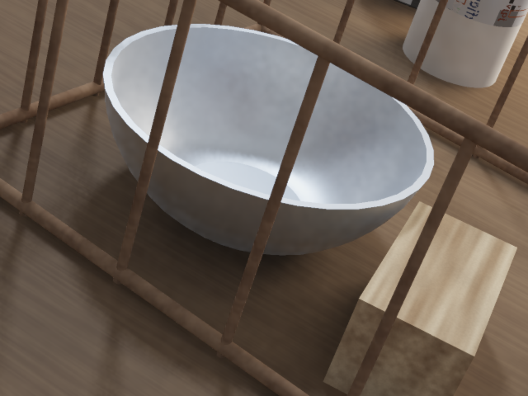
How far into the scene is the block at pixel (427,313), counting from the camera?
Answer: 326 millimetres
How far is the bowl at pixel (250,136) from where the picture was taken?
Answer: 446 millimetres
Point (221,388) closer than point (410,80)?
Answer: yes
What's the camera's distance to point (517,14)?
Answer: 565 millimetres
